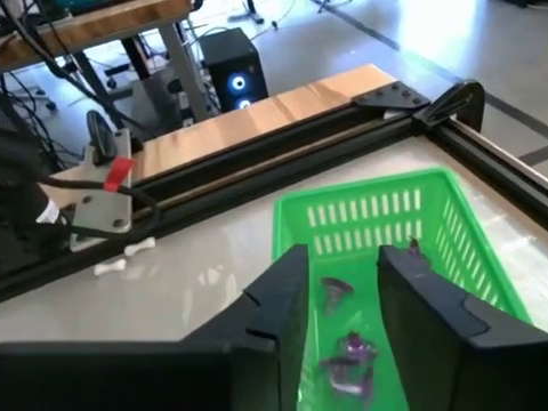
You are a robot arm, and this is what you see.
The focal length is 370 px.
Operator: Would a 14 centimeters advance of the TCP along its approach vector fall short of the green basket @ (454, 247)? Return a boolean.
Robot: False
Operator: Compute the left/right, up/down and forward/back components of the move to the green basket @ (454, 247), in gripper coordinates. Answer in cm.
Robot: 7.1 centimeters to the right, 4.7 centimeters down and 10.1 centimeters forward.
